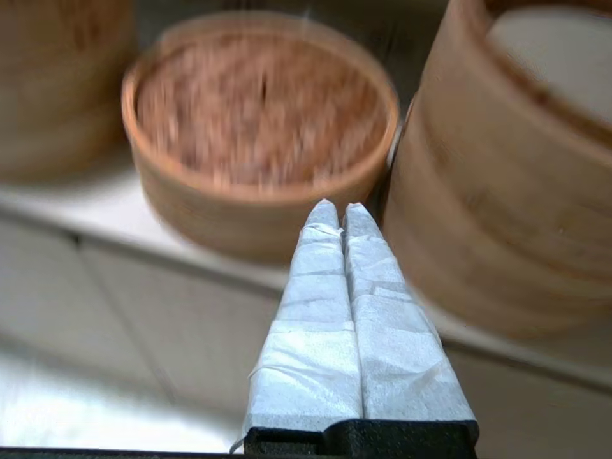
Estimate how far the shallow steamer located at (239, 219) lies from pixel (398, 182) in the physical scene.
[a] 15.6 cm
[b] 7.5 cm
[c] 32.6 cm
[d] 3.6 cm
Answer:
[a] 15.6 cm
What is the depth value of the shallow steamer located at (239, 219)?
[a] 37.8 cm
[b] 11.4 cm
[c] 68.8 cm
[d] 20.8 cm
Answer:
[a] 37.8 cm
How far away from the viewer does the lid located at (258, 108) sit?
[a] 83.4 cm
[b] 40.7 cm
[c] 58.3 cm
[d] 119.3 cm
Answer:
[b] 40.7 cm
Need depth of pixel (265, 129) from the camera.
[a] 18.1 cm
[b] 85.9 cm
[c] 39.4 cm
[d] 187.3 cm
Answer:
[c] 39.4 cm
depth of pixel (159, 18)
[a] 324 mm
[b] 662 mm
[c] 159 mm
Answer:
[b] 662 mm
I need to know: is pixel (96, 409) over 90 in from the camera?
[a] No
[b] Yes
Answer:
[a] No
